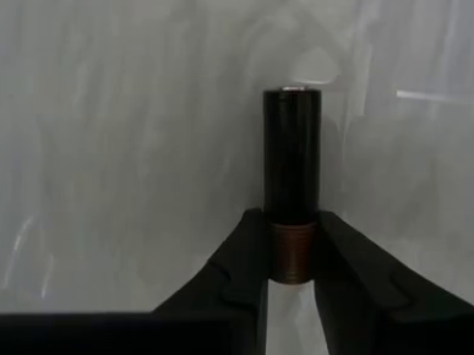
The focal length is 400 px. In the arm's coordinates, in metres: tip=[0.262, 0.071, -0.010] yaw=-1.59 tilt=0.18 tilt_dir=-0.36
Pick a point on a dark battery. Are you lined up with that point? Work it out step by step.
Dark battery: pixel (292, 152)
Where the gripper would land: (287, 230)
Gap right in the image ≈ -0.001 m
Gap up in the image ≈ 0.025 m
Image right, in the arm's axes = (cos(yaw), sin(yaw)) = (cos(-1.59), sin(-1.59)) = (-0.019, -1.000)
Image up, in the arm's axes = (-sin(yaw), cos(yaw)) = (1.000, -0.019)
Move = gap right × image right + gap up × image up = -0.001 × (-0.019, -1.000) + 0.025 × (1.000, -0.019) = (0.025, 0.001) m
Target = tip + move = (0.262, 0.071) + (0.025, 0.001) = (0.287, 0.072) m
Distance to move = √(0.025² + 0.001²) = 0.025 m
Lined up (within 0.02 m)? 0.025 ≥ 0.02, so no
